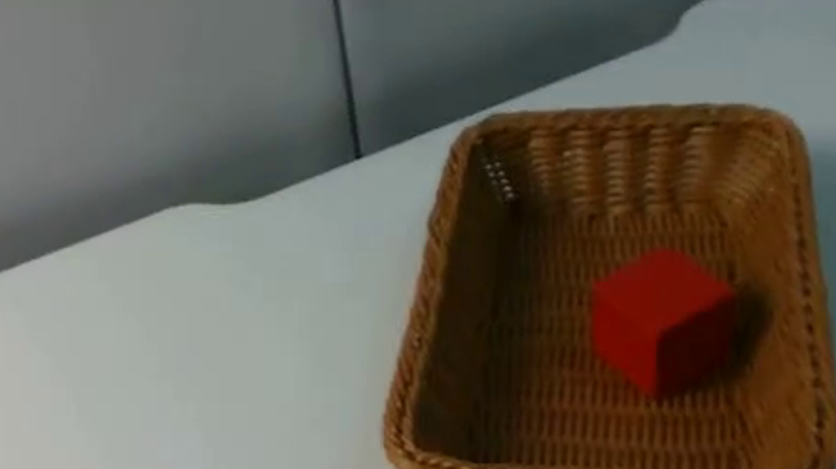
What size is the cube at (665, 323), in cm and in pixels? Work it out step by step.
Physical span ≈ 7.5 cm
Edge pixels: (605, 276), (720, 366)
Span in the image = √((720 - 605)² + (366 - 276)²) = 146 px
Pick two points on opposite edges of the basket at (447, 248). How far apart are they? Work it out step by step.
Physical span ≈ 20.0 cm
Edge pixels: (409, 322), (829, 322)
Span in the image = 829 - 409 = 420 px
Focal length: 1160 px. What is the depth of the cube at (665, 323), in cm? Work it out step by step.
Distance from the camera = focal length × physical span / span in the image = 1160 × 7.5 / 146 = 59.6 cm
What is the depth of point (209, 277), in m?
0.762
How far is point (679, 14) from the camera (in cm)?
92.9
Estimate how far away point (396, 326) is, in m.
0.695
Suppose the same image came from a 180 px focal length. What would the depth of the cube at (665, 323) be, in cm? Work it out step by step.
Distance from the camera = focal length × physical span / span in the image = 180 × 7.5 / 146 = 9.2 cm
